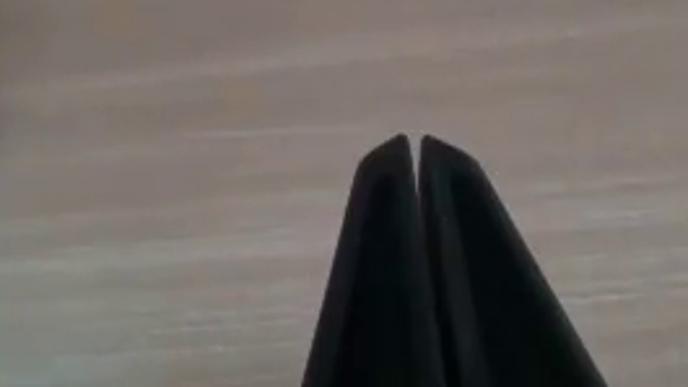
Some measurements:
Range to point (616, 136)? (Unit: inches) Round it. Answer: Approx. 20 inches
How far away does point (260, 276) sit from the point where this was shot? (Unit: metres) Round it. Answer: Approx. 0.47 metres
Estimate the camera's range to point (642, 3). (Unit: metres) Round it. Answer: Approx. 0.55 metres
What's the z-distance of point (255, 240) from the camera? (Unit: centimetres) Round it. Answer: Approx. 49 centimetres
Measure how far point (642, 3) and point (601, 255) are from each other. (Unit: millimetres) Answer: Approx. 186 millimetres
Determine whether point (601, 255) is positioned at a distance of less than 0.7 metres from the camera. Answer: Yes
